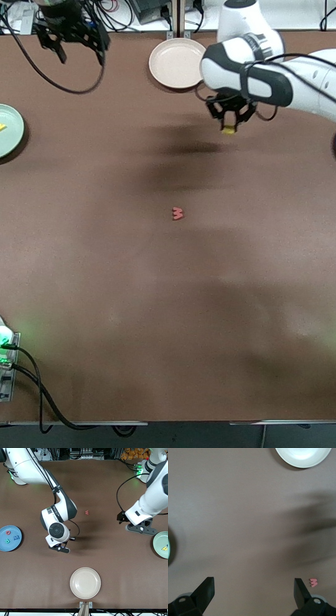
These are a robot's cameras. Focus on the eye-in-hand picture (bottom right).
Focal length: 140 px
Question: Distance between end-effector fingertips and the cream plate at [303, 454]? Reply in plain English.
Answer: Looks like 44.1 centimeters.

